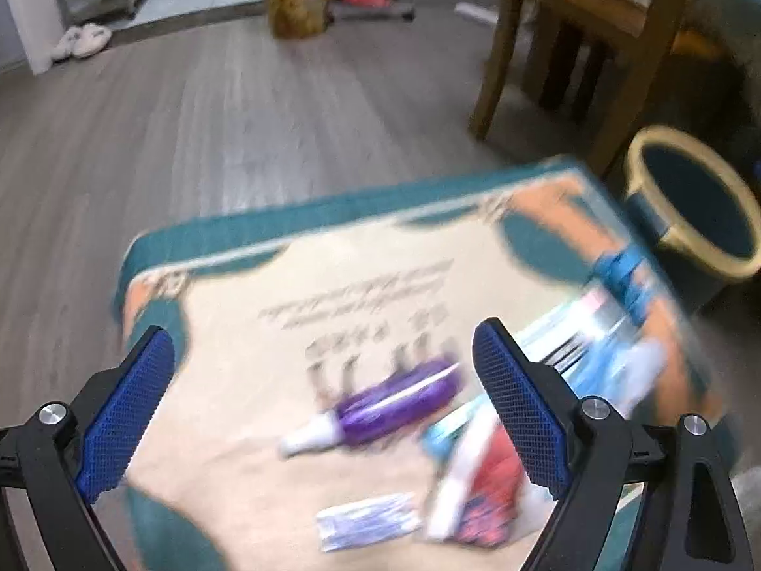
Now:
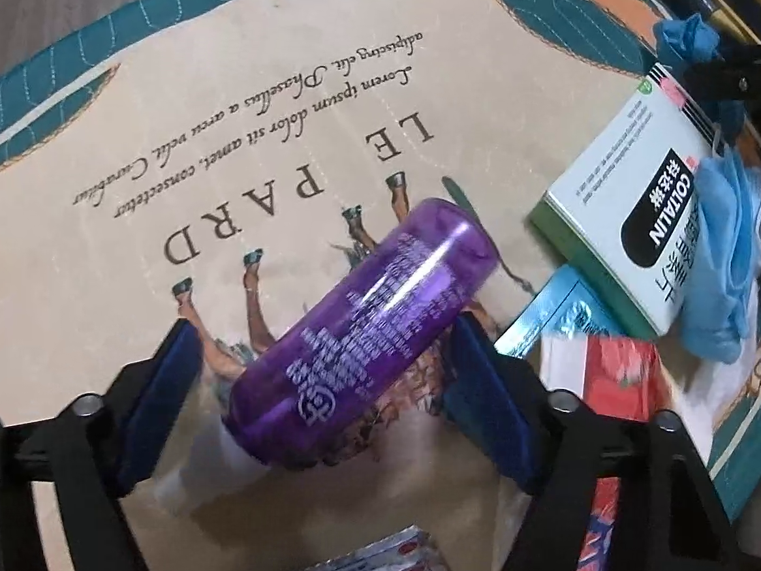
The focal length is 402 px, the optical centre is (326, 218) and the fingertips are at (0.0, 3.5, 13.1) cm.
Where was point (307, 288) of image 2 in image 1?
[374, 376]
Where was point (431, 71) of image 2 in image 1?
[454, 282]
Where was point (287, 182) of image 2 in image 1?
[372, 330]
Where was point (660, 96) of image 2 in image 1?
[584, 300]
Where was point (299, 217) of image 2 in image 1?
[374, 346]
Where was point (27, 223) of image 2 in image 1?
[223, 317]
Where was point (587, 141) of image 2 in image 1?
[526, 325]
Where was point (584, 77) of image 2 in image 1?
[536, 292]
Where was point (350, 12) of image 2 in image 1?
[416, 243]
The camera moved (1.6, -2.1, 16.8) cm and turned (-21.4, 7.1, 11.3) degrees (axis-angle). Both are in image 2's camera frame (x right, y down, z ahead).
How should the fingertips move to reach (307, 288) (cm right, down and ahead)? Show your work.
In image 1: (374, 376)
Lens distortion: too large to triangulate
Estimated depth ≈ 13.2 cm
Right of the camera = (x − centre x) × depth / focal length = (307 − 326) × 13.2 / 402 = -0.6 cm
Down from the camera = (y − centre y) × depth / focal length = (288 − 218) × 13.2 / 402 = 2.3 cm
From the fingertips = (right, down, depth) − fingertips = (-0.6, 2.3, 13.2) − (0.0, 3.5, 13.1) = (-0.6, -1.2, 0.1) cm
If I closed now, would that point be between the fingertips? maybe
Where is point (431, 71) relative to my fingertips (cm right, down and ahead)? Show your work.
In image 1: (454, 282)
Lens distortion: too large to triangulate
Estimated depth ≈ 16.3 cm
Right of the camera ≈ 4.6 cm
Down from the camera ≈ -6.4 cm
From the fingertips = (right, down, depth) − fingertips = (4.6, -6.4, 16.3) − (0.0, 3.5, 13.1) = (4.6, -9.9, 3.2) cm
If I closed now, would that point be between the fingertips? no
